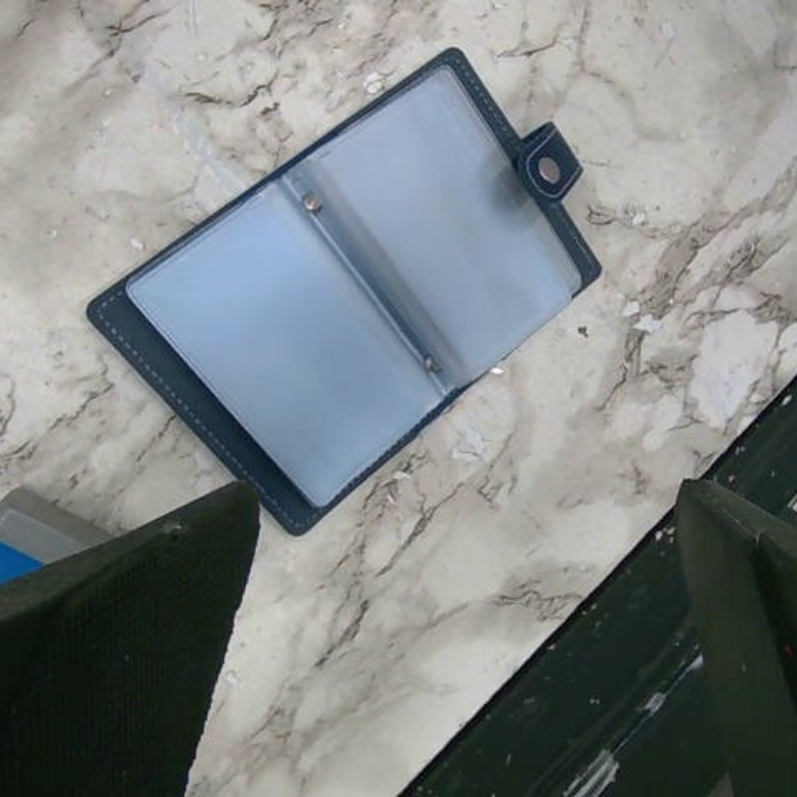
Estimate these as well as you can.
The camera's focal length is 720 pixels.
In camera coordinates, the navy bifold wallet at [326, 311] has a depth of 9.7 inches.
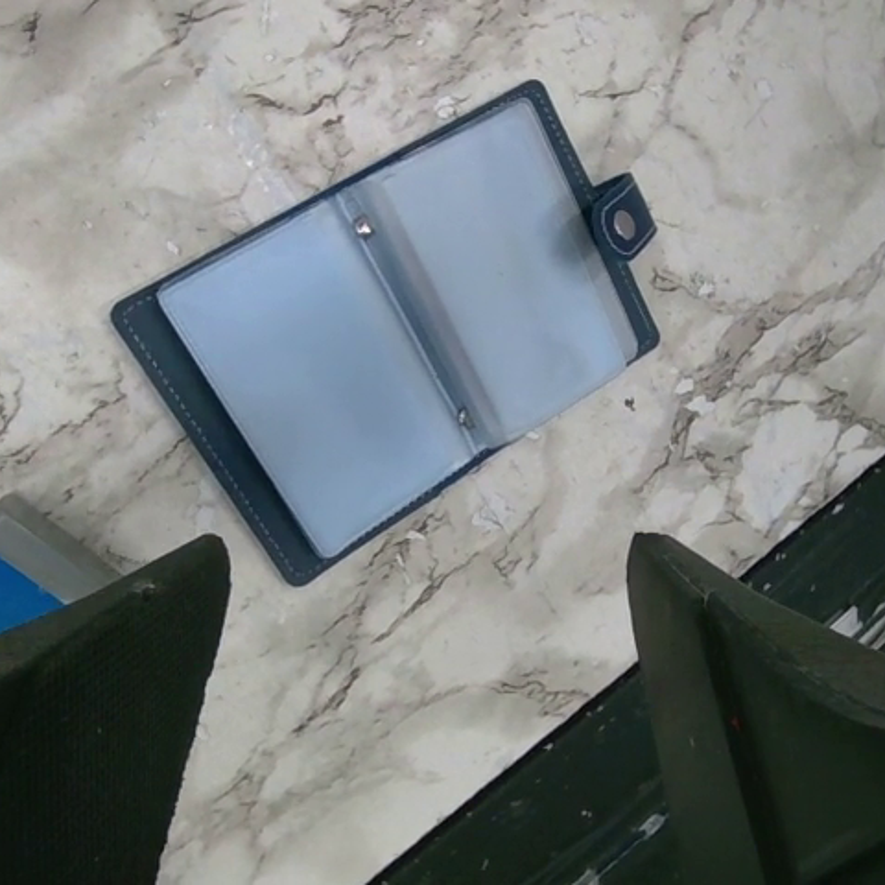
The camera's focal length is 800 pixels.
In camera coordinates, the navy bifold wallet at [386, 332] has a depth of 10.0 inches.
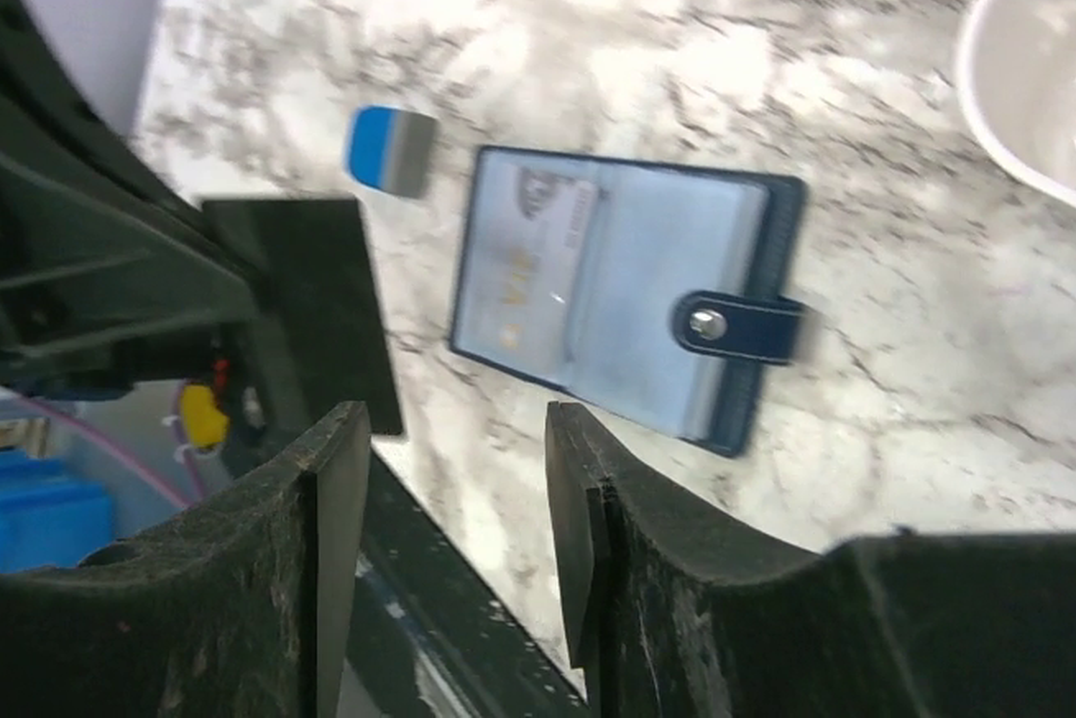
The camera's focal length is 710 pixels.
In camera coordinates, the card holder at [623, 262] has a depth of 11.1 inches.
